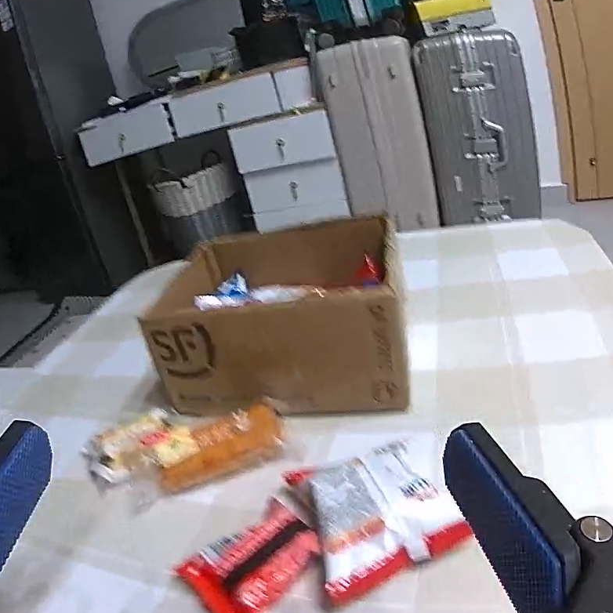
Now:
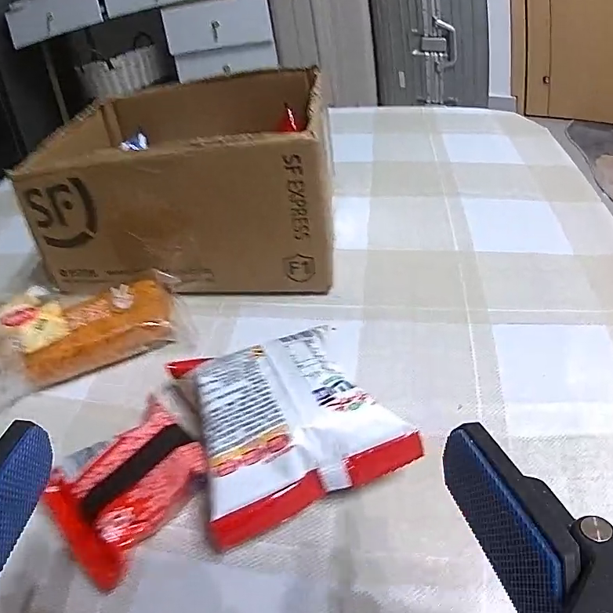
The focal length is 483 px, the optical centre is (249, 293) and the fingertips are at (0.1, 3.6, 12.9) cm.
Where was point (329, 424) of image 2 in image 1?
[413, 512]
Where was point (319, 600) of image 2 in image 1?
out of view
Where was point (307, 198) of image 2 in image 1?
[389, 339]
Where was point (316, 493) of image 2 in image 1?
[404, 563]
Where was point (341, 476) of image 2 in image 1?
[422, 549]
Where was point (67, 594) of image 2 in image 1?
out of view
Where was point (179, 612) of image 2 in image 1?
out of view
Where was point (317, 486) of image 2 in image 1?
[404, 558]
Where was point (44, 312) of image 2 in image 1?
[175, 433]
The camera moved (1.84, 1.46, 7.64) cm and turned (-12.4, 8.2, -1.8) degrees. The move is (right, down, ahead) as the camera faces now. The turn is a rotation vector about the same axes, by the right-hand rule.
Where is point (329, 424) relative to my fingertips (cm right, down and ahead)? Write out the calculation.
In image 1: (413, 512)
Lens distortion: too large to triangulate
Depth by eye ≈ 18.8 cm
Right of the camera ≈ 3.2 cm
Down from the camera ≈ 5.3 cm
From the fingertips = (right, down, depth) − fingertips = (3.2, 5.3, 18.8) − (0.1, 3.6, 12.9) = (3.1, 1.7, 5.9) cm
Between the fingers? no
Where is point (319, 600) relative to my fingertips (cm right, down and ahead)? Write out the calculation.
In image 1: out of view, so can't triangulate
Depth by eye ≈ 16.3 cm
Right of the camera ≈ 2.8 cm
Down from the camera ≈ 12.3 cm
From the fingertips = (right, down, depth) − fingertips = (2.8, 12.3, 16.3) − (0.1, 3.6, 12.9) = (2.7, 8.7, 3.4) cm
Between the fingers? no
